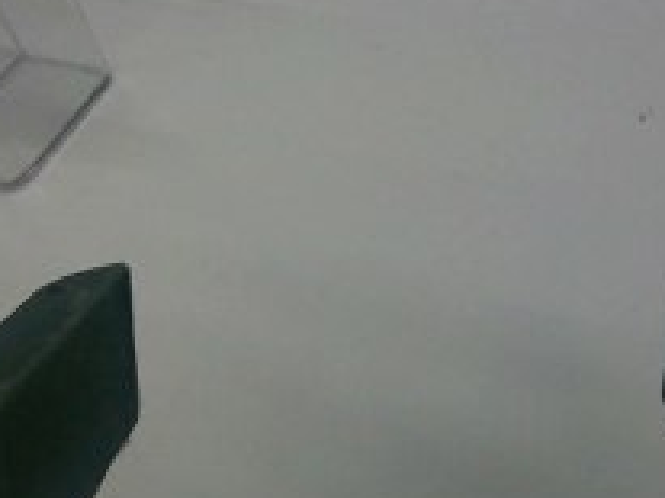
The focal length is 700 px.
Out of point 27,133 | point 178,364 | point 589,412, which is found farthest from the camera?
point 27,133

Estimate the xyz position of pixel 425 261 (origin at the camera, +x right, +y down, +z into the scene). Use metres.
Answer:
(0.024, 0.003, 0.179)

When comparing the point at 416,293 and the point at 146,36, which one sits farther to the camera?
the point at 146,36

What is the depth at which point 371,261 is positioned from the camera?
18.1 centimetres

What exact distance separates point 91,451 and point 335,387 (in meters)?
0.09

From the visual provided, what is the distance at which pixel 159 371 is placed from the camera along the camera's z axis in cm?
17.1

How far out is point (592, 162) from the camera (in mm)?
190

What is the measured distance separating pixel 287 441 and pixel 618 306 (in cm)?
8.3

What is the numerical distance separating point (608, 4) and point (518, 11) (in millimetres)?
29

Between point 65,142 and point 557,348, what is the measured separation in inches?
6.44

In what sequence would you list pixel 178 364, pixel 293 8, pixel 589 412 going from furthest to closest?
pixel 293 8
pixel 178 364
pixel 589 412

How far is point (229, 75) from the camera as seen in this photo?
236 millimetres

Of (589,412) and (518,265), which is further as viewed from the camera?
(518,265)

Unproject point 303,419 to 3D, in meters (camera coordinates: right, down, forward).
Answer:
(-0.006, 0.039, 0.158)

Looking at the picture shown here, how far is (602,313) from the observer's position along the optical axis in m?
0.16

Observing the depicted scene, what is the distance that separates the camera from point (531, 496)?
0.14 m

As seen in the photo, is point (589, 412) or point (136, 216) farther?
point (136, 216)

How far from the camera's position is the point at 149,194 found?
0.21 m

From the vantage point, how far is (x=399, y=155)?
202mm

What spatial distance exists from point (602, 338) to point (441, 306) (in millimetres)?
37

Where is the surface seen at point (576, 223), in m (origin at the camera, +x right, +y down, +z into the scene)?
(0.063, -0.007, 0.179)

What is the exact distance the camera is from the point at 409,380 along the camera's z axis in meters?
0.16

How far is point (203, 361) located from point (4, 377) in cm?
10.5
